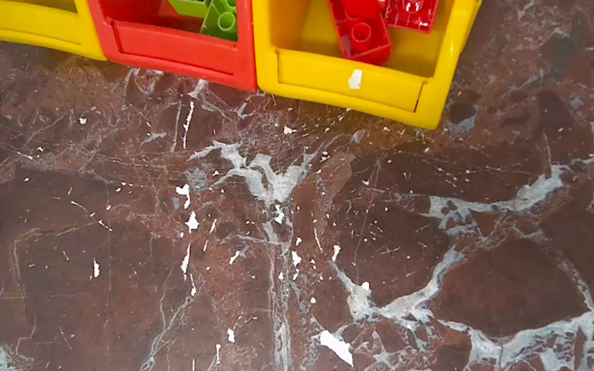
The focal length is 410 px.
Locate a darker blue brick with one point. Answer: There isn't a darker blue brick in this view.
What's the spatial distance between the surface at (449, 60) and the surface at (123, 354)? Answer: I'd say 283 mm.
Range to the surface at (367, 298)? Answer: 268 mm or so.
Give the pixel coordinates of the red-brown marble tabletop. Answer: (373, 263)
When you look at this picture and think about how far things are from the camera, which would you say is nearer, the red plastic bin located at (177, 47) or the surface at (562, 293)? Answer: That would be the surface at (562, 293).
